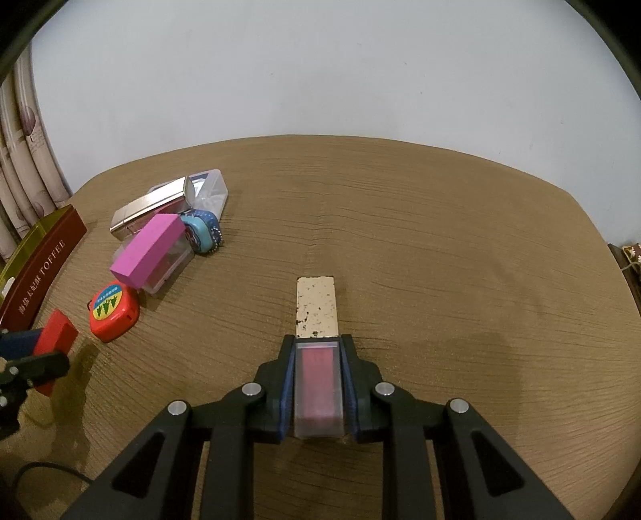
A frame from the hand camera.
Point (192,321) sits 14.6 centimetres from the camera.
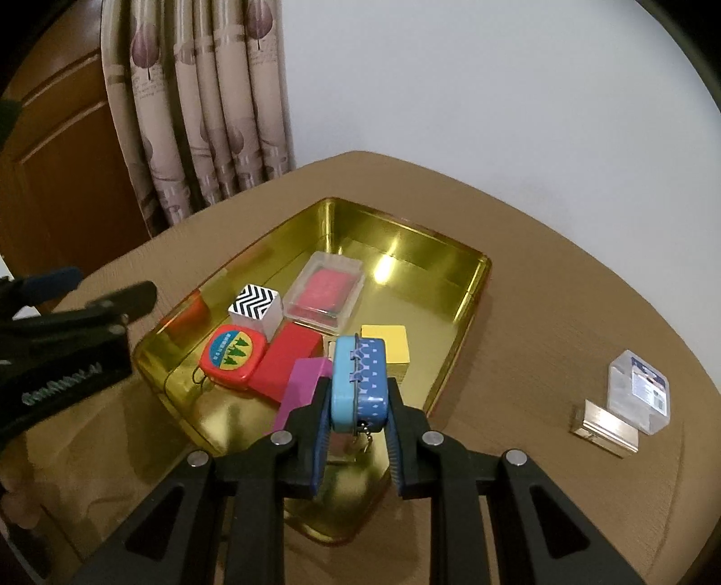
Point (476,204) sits 40.3 centimetres from the camera.
